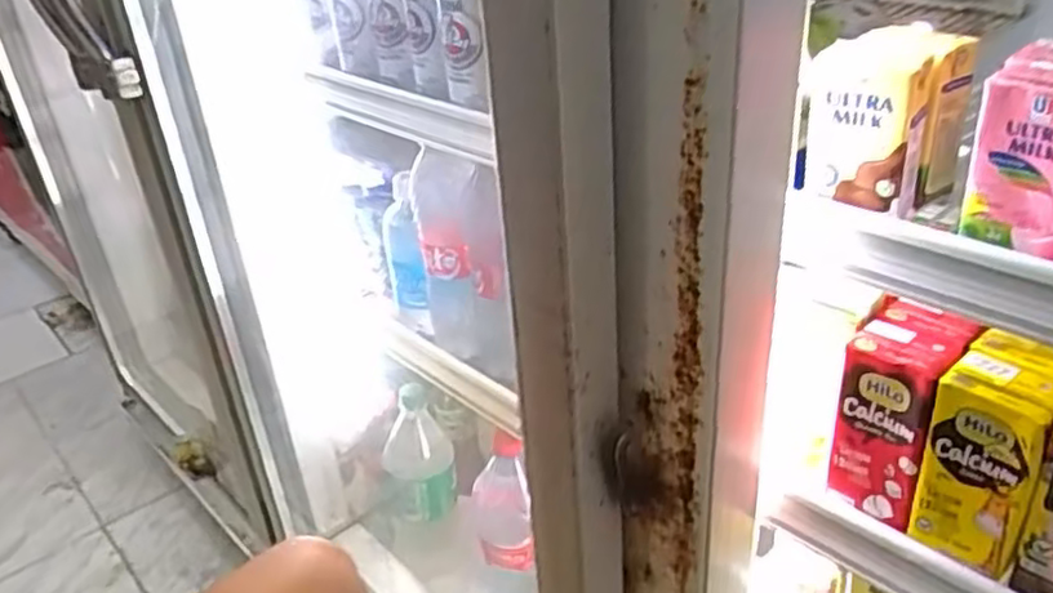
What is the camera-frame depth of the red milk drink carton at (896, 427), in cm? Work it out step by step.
Edges: (930, 306), (853, 505)
True size across the line of sight ≈ 12.1 cm
Apparent size = sqrt((930 - 853)^2 + (505 - 306)^2) = 213 px
Focal length ≈ 840 px
Distance = focal length * true size / apparent size = 840 * 12.1 / 213 = 47.7 cm
